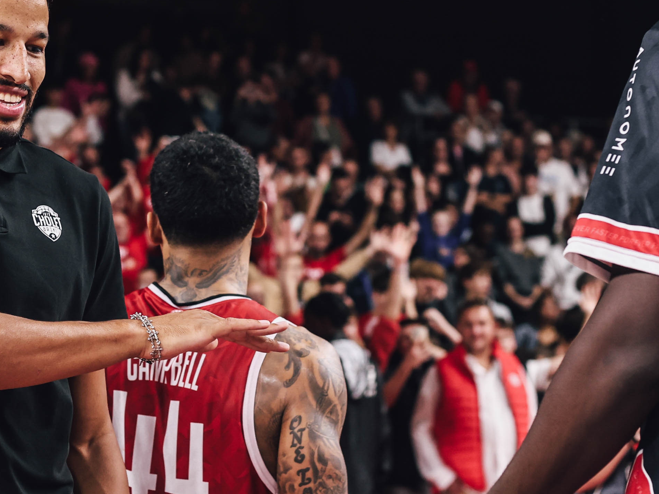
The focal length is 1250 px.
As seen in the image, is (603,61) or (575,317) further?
(603,61)

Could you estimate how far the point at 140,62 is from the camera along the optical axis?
44.2 ft

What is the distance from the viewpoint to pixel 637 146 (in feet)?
5.65

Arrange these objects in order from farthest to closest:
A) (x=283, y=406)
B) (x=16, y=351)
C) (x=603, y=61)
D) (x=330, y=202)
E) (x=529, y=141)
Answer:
1. (x=603, y=61)
2. (x=529, y=141)
3. (x=330, y=202)
4. (x=283, y=406)
5. (x=16, y=351)

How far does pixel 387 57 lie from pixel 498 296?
8082mm

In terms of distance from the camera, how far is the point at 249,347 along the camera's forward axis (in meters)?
2.60

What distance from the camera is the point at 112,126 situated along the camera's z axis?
527 inches

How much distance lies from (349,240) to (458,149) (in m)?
3.56

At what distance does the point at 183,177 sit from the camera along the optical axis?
302 cm

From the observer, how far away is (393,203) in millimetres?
11500

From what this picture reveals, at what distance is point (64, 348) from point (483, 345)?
6015mm

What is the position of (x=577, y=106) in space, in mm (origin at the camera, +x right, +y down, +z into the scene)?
(3975, -2265, 20183)

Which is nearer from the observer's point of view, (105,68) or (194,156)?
(194,156)

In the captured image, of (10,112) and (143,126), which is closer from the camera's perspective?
(10,112)

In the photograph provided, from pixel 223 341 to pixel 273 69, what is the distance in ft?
41.7

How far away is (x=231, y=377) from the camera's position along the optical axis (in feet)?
9.37

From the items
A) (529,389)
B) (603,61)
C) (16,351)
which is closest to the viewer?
(16,351)

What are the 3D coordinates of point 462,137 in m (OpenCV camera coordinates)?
(1.56, -1.29, 14.70)

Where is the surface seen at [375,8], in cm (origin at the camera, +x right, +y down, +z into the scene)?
(71, -368, 1925)

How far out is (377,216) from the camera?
11567 mm

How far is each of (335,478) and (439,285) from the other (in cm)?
629

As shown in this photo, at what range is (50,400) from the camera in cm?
239

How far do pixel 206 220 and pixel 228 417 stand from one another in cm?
48
